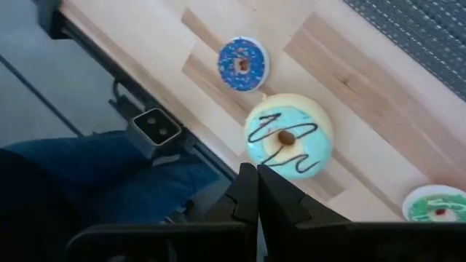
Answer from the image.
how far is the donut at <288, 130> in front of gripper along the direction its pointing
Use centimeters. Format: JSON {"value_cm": 9.5}
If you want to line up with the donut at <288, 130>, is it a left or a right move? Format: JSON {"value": "right"}
